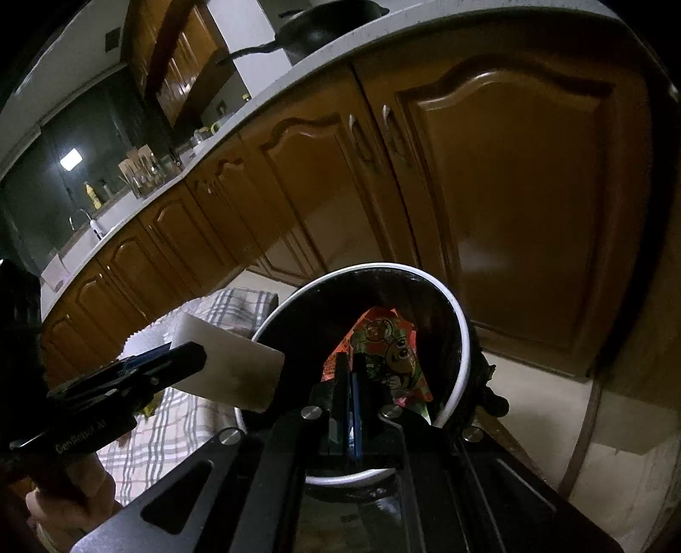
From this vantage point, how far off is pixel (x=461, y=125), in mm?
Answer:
297 mm
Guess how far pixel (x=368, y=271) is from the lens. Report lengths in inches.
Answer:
10.1 in
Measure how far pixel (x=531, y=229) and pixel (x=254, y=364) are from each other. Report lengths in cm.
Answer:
42.5 cm
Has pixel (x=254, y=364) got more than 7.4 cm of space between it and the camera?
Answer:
yep
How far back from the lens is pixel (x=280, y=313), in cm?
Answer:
26.9 cm
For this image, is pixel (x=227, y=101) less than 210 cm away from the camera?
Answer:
yep
